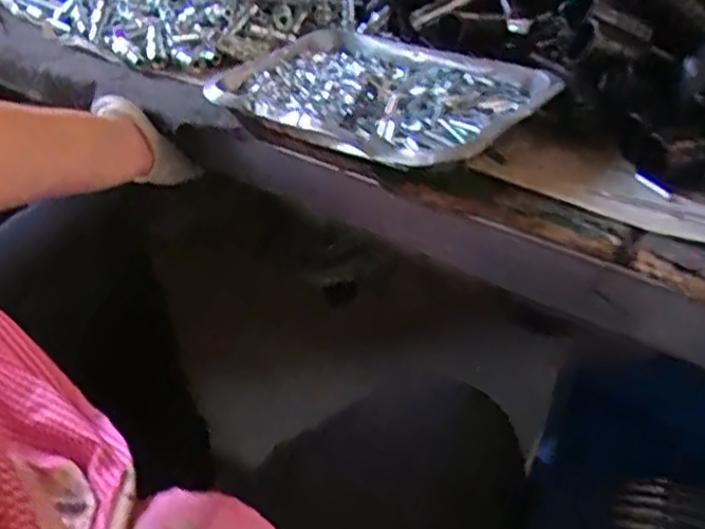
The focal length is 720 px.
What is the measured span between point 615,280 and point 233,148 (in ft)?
1.124

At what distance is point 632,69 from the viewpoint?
20.91 inches

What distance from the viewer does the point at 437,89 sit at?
0.572 meters

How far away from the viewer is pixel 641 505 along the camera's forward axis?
58.3 cm

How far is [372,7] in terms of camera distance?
745 millimetres

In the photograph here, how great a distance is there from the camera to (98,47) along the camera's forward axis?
0.767m

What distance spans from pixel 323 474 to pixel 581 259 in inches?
8.28

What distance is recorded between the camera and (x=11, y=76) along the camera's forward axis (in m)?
0.794

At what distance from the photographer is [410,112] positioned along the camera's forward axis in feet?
1.839

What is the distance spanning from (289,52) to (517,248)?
31.1 centimetres

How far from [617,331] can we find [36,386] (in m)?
0.397

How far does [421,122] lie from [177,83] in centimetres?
26.9

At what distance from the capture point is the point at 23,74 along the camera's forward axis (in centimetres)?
77.6

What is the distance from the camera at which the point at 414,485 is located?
0.449m

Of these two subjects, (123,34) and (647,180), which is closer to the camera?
(647,180)

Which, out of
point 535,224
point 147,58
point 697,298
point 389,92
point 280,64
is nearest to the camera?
point 697,298

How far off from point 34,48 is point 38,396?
44.9 centimetres

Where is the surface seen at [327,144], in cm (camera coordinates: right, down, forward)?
(-1.9, -9.0, 54.5)

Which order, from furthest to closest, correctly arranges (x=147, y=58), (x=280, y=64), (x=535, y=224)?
(x=147, y=58)
(x=280, y=64)
(x=535, y=224)

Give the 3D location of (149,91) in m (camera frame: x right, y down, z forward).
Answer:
(-0.192, -0.164, 0.686)

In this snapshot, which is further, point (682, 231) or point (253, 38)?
point (253, 38)

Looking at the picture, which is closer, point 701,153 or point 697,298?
point 697,298

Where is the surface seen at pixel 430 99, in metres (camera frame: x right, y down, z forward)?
(0.062, -0.129, 0.570)
